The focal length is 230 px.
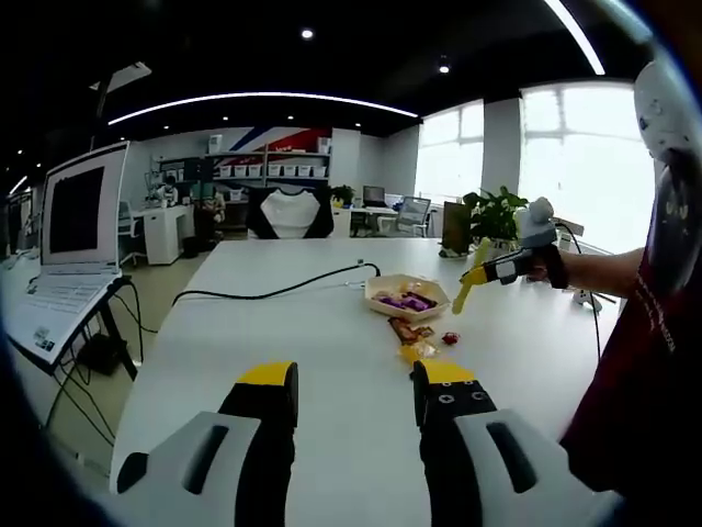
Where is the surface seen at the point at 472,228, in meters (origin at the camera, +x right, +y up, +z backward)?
(0.527, 0.146, -0.961)

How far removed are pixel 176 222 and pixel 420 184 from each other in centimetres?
420.0

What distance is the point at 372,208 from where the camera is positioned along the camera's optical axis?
10.810 ft

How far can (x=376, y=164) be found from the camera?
5.112 m

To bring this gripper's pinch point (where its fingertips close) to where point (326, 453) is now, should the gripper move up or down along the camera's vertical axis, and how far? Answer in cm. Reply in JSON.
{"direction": "down", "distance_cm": 15.3}

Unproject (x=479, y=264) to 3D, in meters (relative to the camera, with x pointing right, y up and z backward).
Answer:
(0.207, -0.006, -0.352)

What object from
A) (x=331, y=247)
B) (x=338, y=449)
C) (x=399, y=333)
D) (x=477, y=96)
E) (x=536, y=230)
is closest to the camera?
(x=338, y=449)

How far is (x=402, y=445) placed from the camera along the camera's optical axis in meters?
0.193

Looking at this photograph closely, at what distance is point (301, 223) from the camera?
3.889 feet

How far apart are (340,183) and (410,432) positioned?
5081 mm

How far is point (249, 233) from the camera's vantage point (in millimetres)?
1068

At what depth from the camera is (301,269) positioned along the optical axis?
70.7 cm

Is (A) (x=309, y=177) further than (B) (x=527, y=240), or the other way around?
(A) (x=309, y=177)

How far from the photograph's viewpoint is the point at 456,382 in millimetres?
84

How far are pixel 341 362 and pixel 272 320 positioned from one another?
0.578 ft

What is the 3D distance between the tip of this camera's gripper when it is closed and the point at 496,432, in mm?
90

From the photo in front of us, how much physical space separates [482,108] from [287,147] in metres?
3.996

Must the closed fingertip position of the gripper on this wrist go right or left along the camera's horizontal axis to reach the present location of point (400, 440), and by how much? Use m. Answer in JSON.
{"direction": "right", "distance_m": 0.052}

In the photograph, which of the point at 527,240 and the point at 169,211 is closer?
the point at 527,240

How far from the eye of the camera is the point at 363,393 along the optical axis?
272mm

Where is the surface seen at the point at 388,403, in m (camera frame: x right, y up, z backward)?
(0.041, -0.185, -0.257)

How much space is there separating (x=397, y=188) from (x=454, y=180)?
171.5 cm

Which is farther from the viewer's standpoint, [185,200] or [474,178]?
[185,200]

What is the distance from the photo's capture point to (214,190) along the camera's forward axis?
3314 millimetres

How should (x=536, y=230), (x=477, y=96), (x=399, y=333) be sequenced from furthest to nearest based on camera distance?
(x=477, y=96), (x=399, y=333), (x=536, y=230)

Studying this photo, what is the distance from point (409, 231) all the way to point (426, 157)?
191.5 centimetres

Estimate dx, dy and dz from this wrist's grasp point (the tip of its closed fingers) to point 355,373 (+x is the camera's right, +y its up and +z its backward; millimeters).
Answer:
(0, -115, -185)
